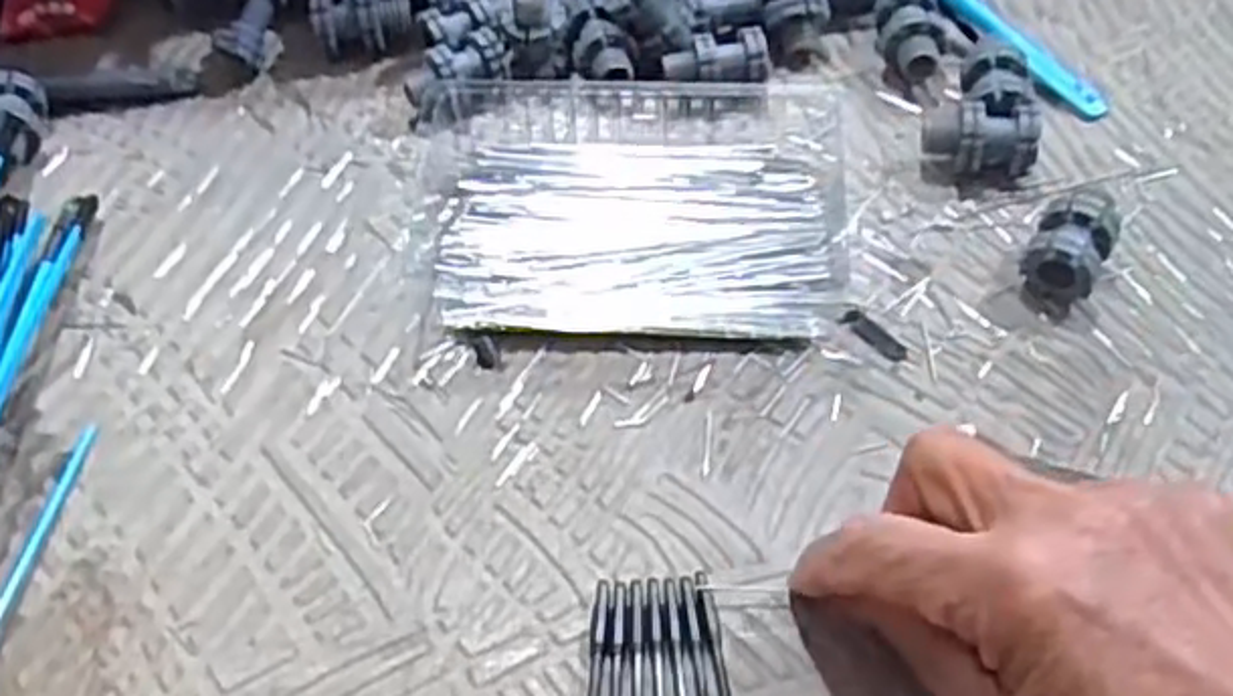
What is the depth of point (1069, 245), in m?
0.353
